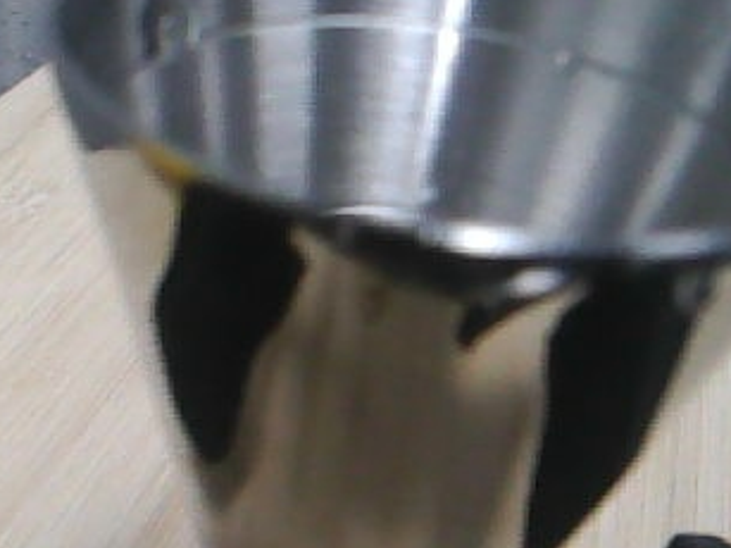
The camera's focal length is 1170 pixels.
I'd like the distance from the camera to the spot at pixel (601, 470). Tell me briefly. About 0.078 m from the camera.
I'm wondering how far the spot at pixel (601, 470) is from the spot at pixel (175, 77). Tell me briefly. Approximately 0.040 m.
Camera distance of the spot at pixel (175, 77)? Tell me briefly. Roughly 0.084 m.
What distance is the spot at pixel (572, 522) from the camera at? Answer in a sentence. I'd say 0.083 m.
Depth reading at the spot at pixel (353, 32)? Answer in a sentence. Its depth is about 0.093 m.
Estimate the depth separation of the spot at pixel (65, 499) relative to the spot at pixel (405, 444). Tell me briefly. About 0.128 m.
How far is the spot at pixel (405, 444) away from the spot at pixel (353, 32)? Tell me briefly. About 0.040 m, straight-line.
